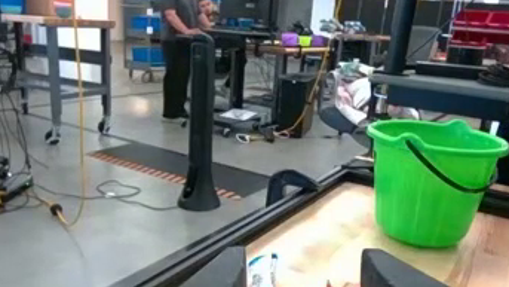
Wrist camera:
Q: Do you know how wide the bucket at 434,156 is, in centimeters? Format: JSON
A: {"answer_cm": 13.2}
Q: Compute the depth of the bucket at 434,156 in camera coordinates. Give it in centimeters. Format: JSON
A: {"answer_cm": 51.9}
